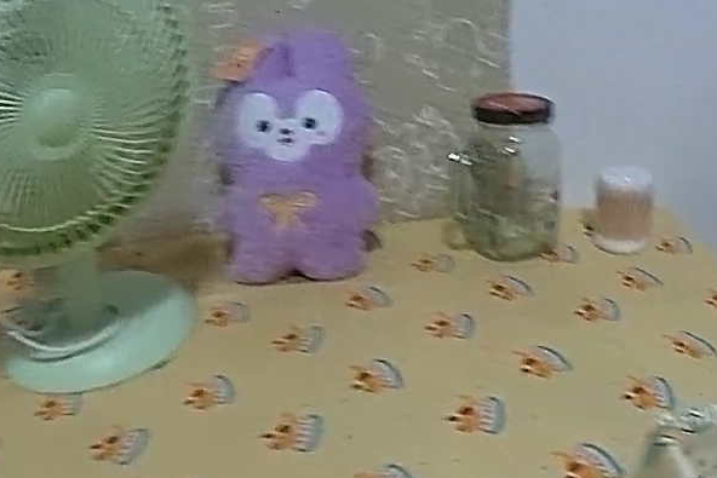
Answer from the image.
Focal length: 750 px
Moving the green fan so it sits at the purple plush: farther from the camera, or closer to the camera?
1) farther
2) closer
1) farther
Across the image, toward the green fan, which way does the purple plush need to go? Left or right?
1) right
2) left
2) left
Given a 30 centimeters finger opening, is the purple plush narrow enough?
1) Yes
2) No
1) Yes
